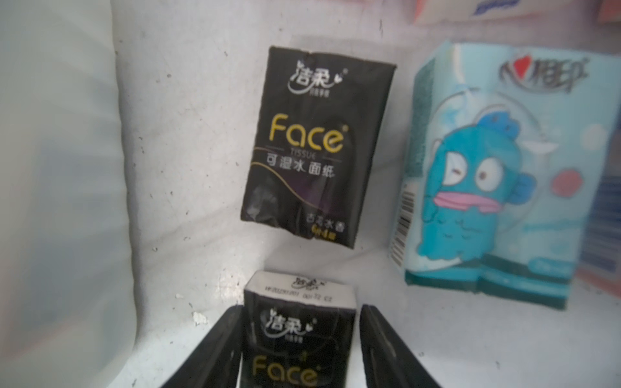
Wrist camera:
What is the depth value of the spot at pixel (154, 40), in cm? Reply in plain English. Answer: Looks like 10.6 cm.
What is the depth value of the teal pack at (497, 175), in cm? Reply in plain English. Answer: Looks like 6.4 cm.
What is the depth value of the black Face pack at (299, 335), in cm? Reply in plain English. Answer: Looks like 8.4 cm.
What is the depth value of the spot at pixel (59, 286), in cm? Reply in plain English. Answer: Looks like 7.8 cm.
What is the depth value of the spot at pixel (322, 75), in cm? Reply in plain English. Answer: Looks like 7.6 cm.
What is the depth value of the spot at pixel (309, 160), in cm? Reply in plain English. Answer: Looks like 7.8 cm.
Tell me the distance from the camera to the spot at pixel (384, 41). Give it in cm. Reply in plain English. Answer: It's about 9.3 cm away.
If I'm looking through this camera, how far away is the spot at pixel (381, 348), in cm? Reply in plain English. Answer: I'd say 7.2 cm.
